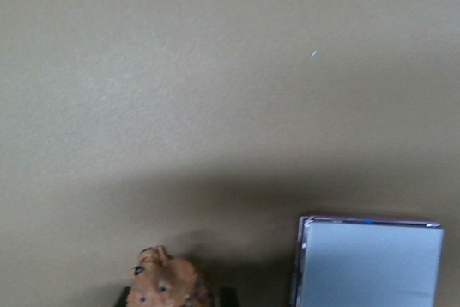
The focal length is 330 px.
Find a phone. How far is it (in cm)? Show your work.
Pixel: (365, 275)
Edge pixels: (291, 285), (433, 302)
Apparent span = √((433 - 291)² + (302 - 285)²) = 143 px
True span ≈ 7.5 cm
Depth = focal length · true span / apparent span = 330 · 7.5 / 143 = 17.3 cm
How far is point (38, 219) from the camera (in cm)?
18.0
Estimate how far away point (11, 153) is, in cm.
17.5
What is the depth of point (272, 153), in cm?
17.8
